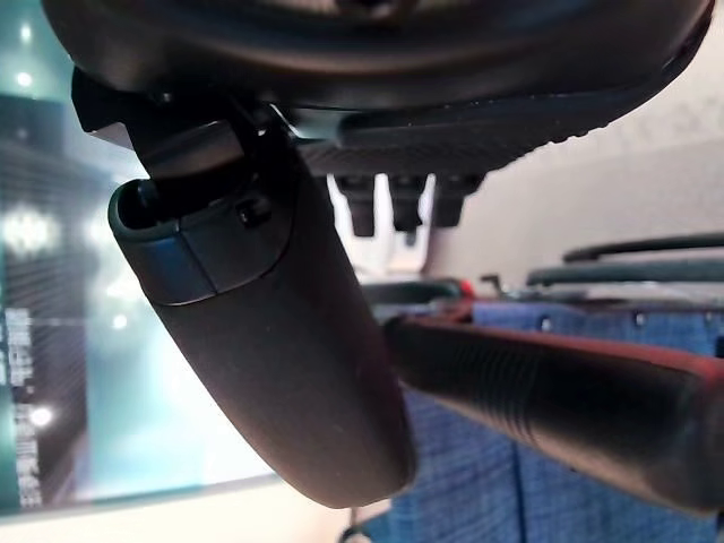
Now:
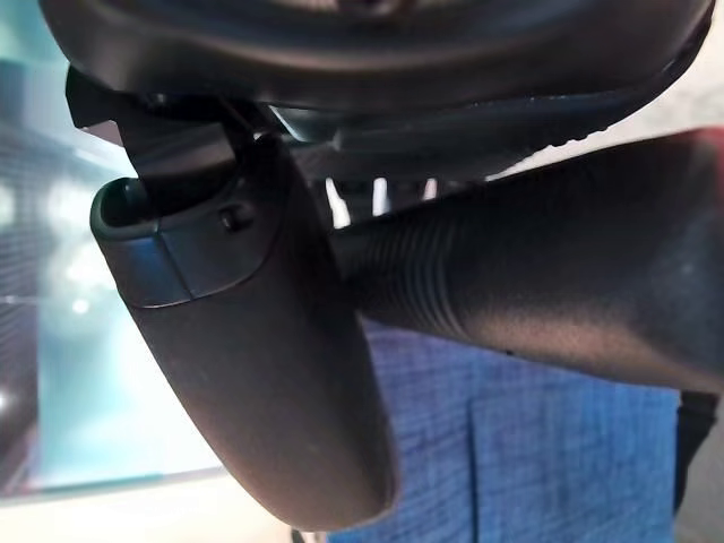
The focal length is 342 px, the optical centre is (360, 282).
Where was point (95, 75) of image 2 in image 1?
on the gripper
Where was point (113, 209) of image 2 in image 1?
on the gripper
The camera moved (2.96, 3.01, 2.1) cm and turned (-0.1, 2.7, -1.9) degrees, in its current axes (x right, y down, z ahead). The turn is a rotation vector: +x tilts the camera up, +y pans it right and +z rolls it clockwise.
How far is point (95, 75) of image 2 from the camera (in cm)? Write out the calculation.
Match in image 1: it moves with the camera, so can't triangulate
Depth ≈ 4.4 cm
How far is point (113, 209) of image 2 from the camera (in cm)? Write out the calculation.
Match in image 1: it moves with the camera, so can't triangulate
Depth ≈ 5.8 cm
